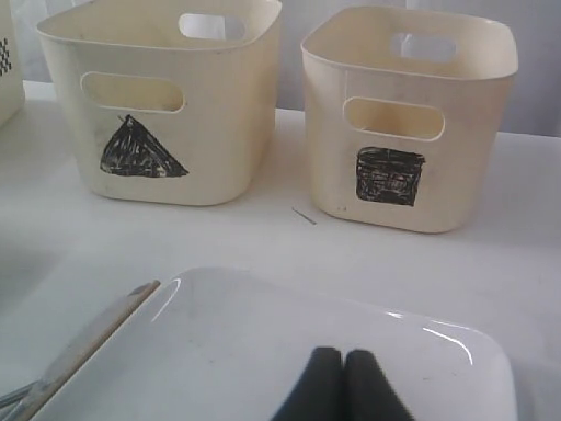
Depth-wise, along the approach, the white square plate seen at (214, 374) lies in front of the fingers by 21 centimetres.
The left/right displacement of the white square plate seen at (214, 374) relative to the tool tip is 8 centimetres left.
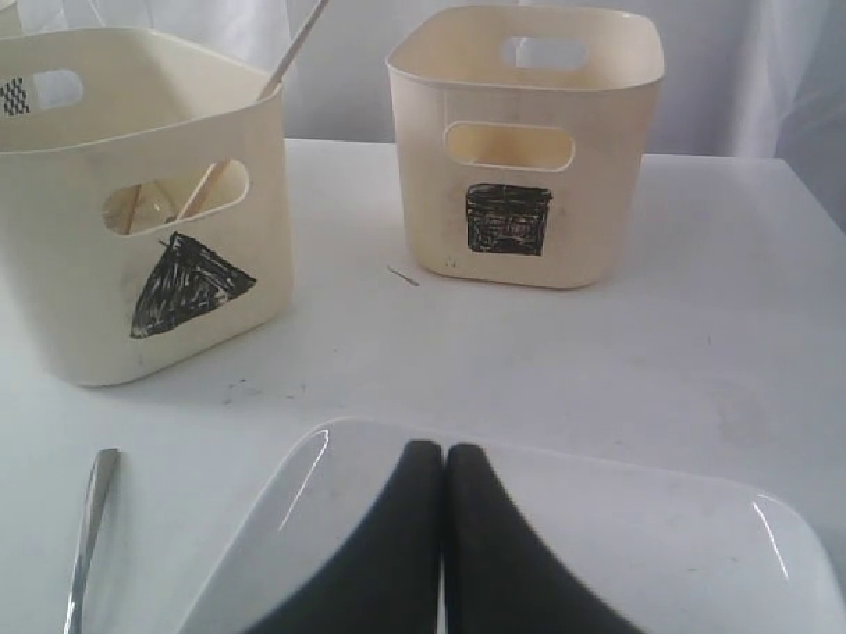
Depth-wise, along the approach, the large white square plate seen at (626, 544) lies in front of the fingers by 16 centimetres.
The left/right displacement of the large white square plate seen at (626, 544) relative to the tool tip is 9 centimetres right.
